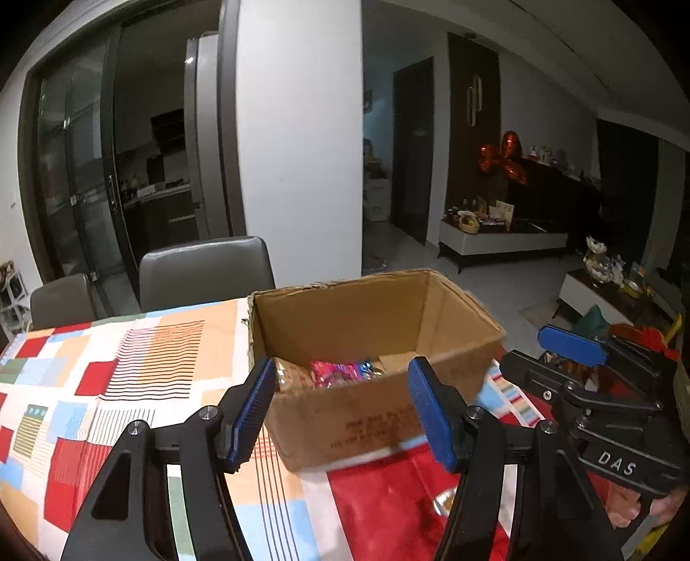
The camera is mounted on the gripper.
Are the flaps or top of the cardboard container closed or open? The top of the cardboard container is open.
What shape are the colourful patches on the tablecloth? Squares and rectangles
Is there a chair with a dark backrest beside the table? Yes, there is.
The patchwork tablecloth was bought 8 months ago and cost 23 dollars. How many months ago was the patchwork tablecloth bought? 8 months ago
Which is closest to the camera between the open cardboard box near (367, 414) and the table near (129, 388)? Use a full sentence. Depth-wise, of the open cardboard box near (367, 414) and the table near (129, 388), the nearer is the open cardboard box.
